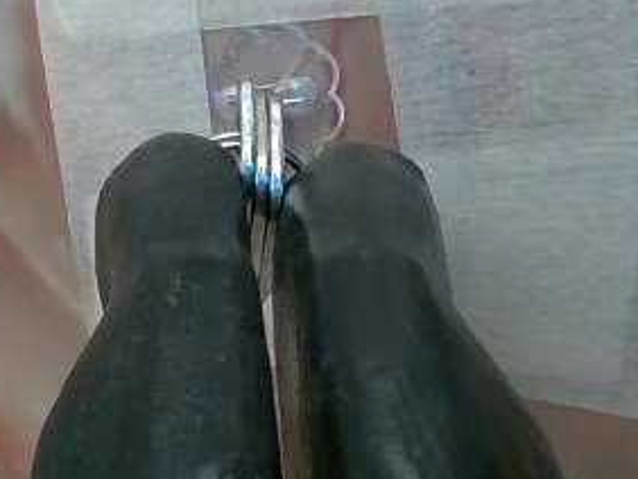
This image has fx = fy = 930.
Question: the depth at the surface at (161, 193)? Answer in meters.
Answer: 0.093 meters

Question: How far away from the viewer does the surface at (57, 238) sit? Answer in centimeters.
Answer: 17.8 centimeters

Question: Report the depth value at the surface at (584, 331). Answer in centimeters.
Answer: 14.0 centimeters

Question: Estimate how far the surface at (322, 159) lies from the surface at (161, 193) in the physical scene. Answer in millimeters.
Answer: 23 millimeters

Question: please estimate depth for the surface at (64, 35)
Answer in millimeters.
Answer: 162 millimeters

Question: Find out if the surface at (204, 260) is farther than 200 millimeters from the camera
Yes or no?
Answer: no

